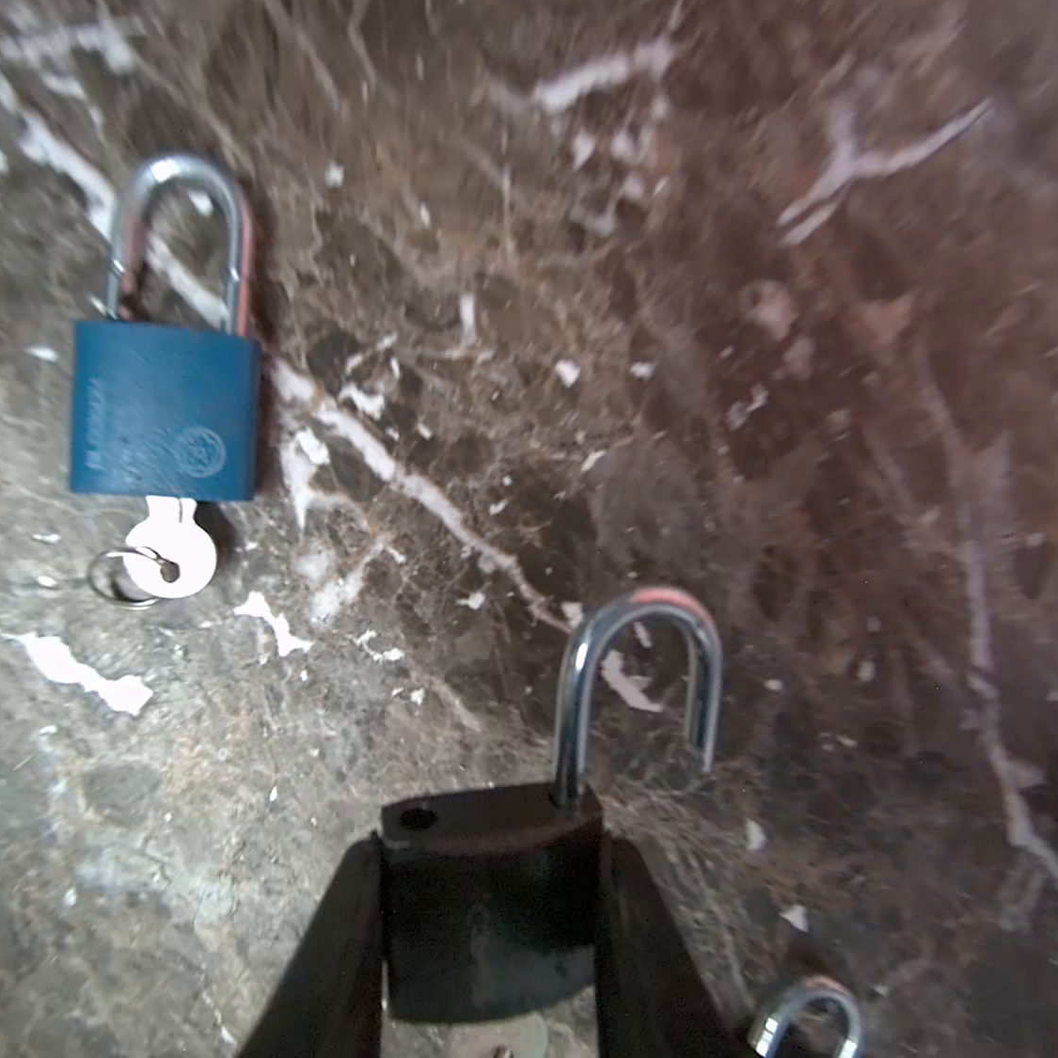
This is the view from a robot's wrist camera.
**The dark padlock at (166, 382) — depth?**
13 cm

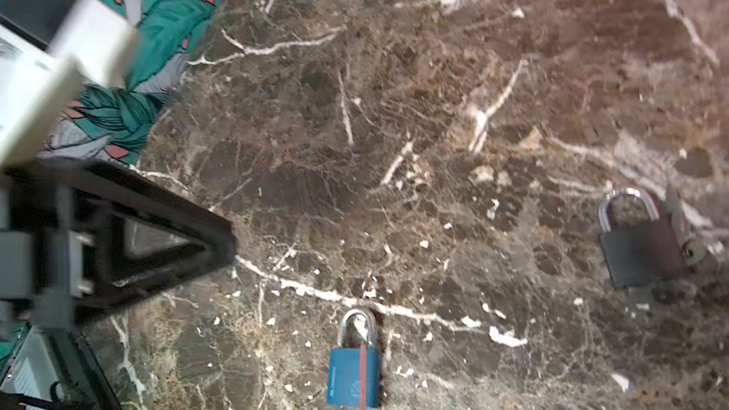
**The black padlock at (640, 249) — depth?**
20 cm

